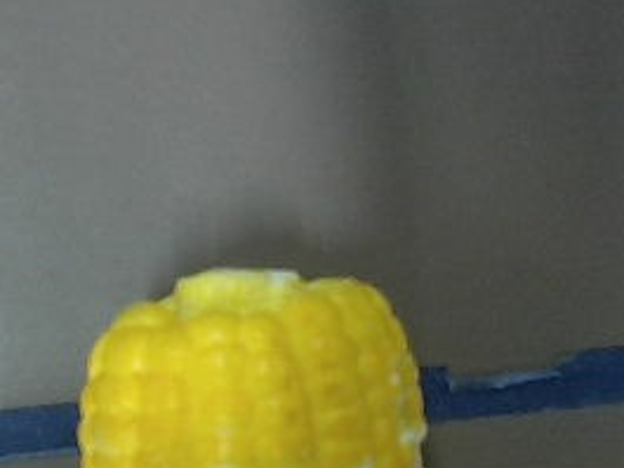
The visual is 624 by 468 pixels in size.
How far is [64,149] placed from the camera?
0.185 metres

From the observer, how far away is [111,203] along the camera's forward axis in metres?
0.185

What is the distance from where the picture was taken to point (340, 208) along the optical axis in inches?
7.42

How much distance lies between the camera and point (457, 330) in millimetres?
190

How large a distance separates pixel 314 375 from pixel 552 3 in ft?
0.272

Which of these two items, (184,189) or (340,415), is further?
(184,189)

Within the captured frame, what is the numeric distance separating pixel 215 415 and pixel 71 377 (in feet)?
0.169

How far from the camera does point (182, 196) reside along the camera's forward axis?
0.186 meters

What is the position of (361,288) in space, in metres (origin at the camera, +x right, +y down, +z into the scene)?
(0.007, 0.008, 0.160)

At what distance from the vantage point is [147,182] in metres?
0.186

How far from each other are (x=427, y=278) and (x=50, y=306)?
6.5 centimetres

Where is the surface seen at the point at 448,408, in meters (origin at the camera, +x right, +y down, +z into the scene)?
(0.024, 0.030, 0.190)

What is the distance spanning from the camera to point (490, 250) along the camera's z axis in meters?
0.191

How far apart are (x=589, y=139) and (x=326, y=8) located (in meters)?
0.050

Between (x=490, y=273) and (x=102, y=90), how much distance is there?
2.89 inches

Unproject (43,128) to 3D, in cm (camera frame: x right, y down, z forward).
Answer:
(-4.5, -1.8, 18.4)

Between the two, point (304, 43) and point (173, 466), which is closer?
point (173, 466)

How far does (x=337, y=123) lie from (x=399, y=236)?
2.2 cm

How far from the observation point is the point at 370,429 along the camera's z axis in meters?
0.149

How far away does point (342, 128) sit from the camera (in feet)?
0.618

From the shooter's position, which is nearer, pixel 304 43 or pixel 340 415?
pixel 340 415
